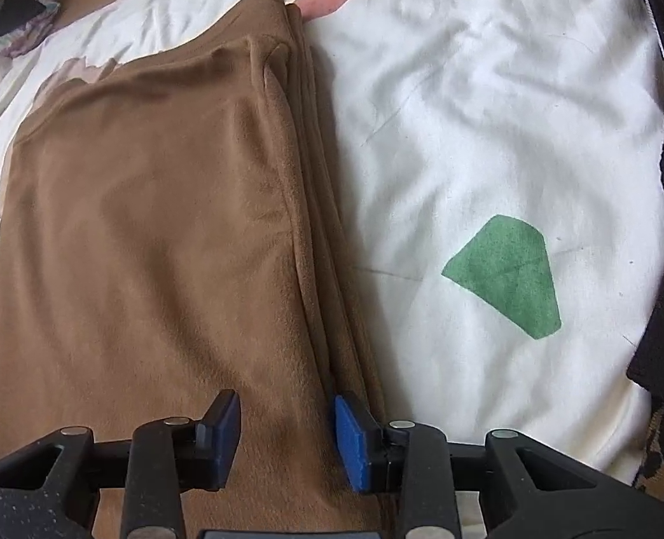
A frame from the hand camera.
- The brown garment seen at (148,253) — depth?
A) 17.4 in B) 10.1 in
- B
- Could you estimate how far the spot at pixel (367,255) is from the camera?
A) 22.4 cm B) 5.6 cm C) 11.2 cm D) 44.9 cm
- A
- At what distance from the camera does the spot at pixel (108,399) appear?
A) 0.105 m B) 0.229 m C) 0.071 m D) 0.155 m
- B
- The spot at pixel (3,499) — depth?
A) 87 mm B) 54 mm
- B
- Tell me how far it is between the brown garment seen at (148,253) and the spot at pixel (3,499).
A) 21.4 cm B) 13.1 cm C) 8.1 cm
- A
